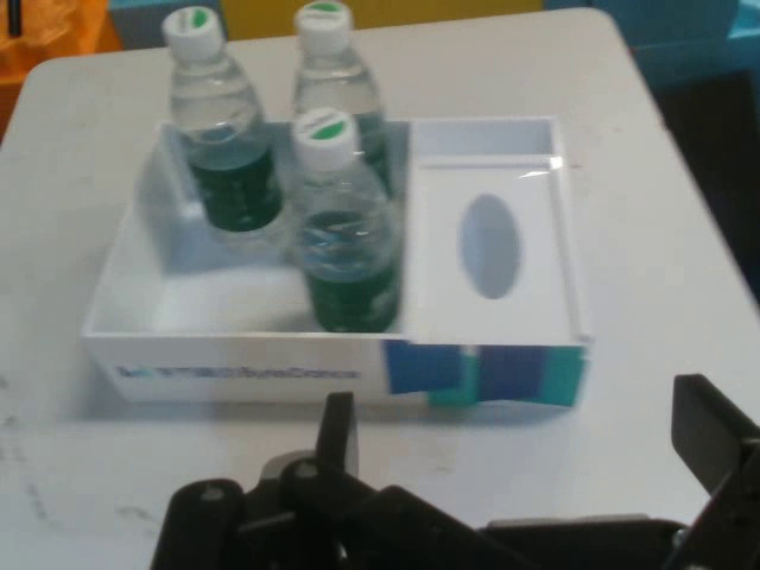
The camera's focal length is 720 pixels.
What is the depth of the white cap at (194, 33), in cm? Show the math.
True size: about 3.4 cm
Opposite edges: (165, 42), (221, 26)
Apparent size = sqrt((221 - 165)^2 + (42 - 26)^2) = 58 px
Depth = focal length * true size / apparent size = 720 * 3.4 / 58 = 42.2 cm
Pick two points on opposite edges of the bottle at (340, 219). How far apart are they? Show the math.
True size: about 6.2 cm
Opposite edges: (295, 221), (396, 218)
Apparent size = sqrt((396 - 295)^2 + (221 - 218)^2) = 101 px
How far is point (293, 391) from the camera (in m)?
0.467
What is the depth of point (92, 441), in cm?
47.2
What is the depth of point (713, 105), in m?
1.182
